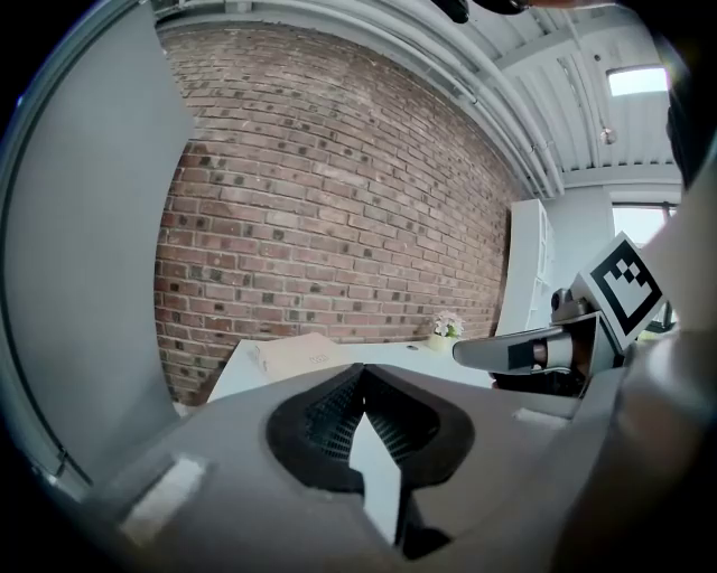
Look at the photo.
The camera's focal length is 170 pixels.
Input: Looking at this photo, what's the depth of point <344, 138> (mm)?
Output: Roughly 590 millimetres.
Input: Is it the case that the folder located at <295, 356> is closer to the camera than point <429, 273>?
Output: Yes.
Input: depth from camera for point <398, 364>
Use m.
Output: Looks like 0.595 metres.
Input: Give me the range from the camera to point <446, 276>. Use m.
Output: 0.922 metres.
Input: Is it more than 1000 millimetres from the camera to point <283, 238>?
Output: No.
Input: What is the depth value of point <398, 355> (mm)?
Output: It's about 671 millimetres away.
